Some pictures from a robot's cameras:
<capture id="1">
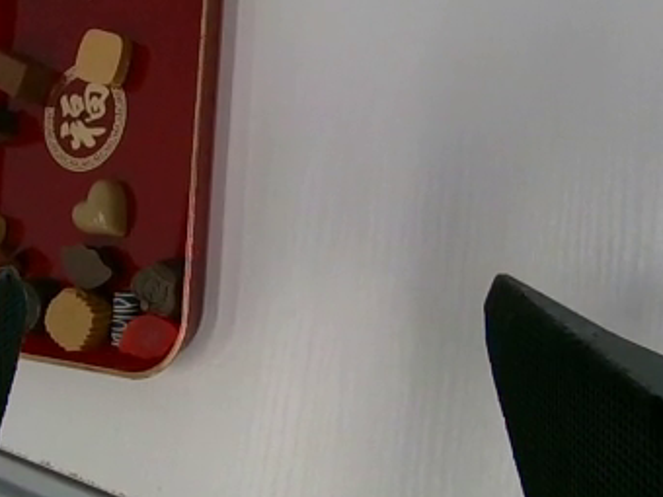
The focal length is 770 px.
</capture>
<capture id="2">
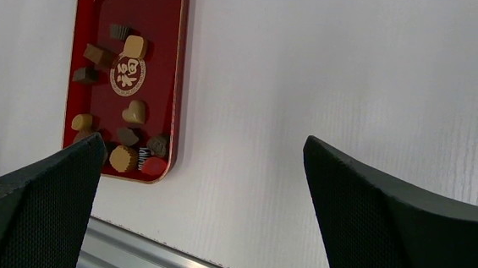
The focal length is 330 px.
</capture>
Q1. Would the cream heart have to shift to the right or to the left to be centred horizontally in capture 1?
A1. right

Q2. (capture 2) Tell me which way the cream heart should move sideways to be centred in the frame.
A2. right

